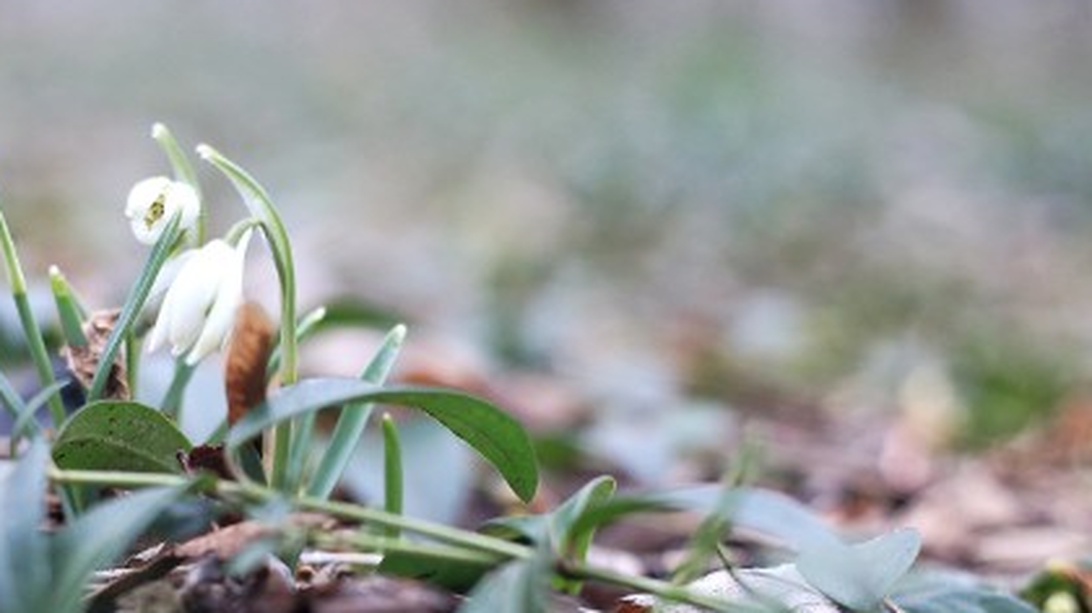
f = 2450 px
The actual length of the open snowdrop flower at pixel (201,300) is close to 26 mm.
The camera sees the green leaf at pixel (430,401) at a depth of 463 mm.
